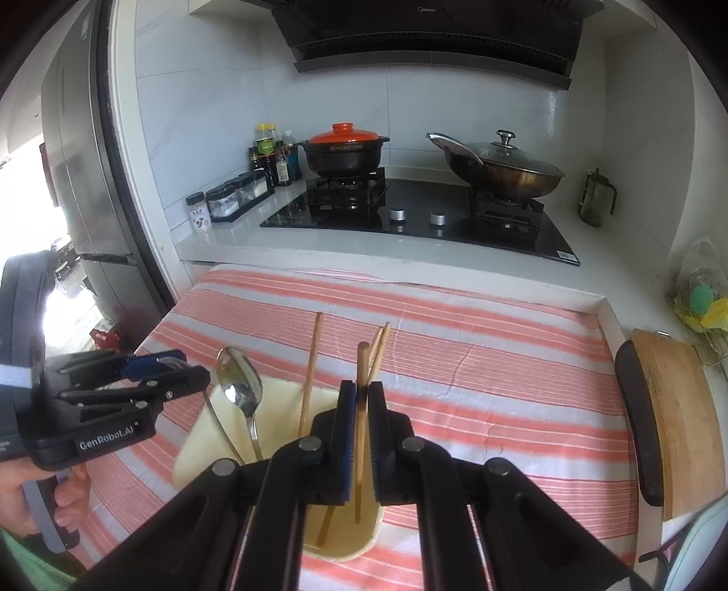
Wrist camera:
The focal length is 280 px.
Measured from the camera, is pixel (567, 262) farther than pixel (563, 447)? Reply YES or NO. YES
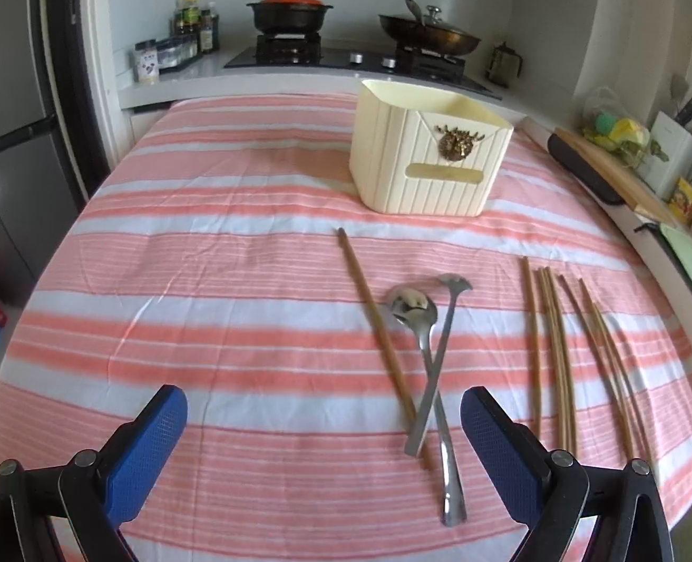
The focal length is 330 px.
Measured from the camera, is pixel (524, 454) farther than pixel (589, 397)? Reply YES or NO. NO
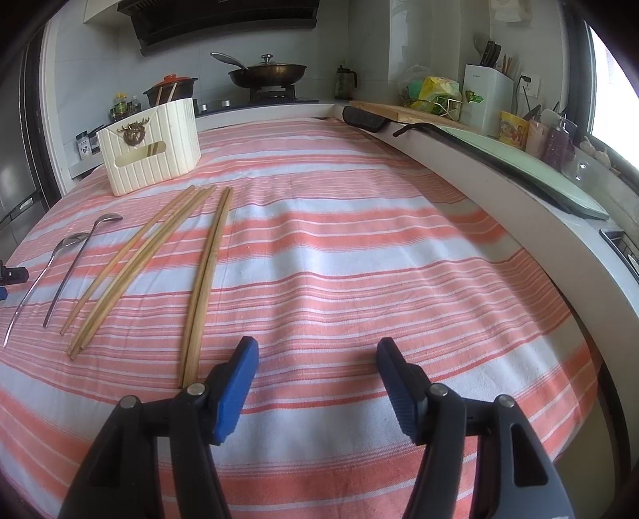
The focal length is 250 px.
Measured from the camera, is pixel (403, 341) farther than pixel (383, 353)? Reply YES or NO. YES
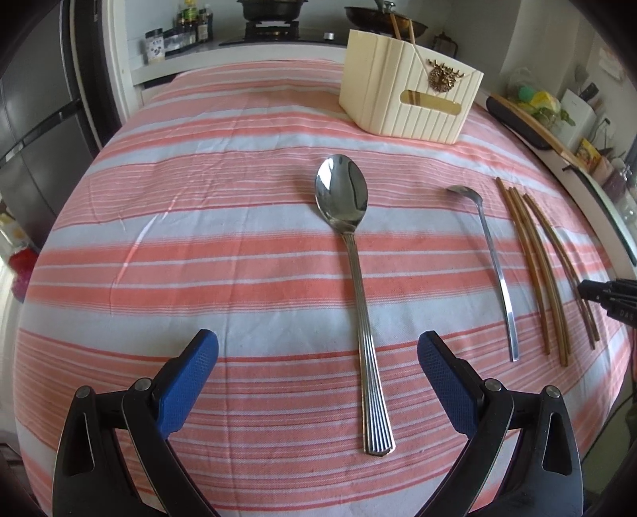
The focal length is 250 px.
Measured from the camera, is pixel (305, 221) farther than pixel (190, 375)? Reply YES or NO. YES
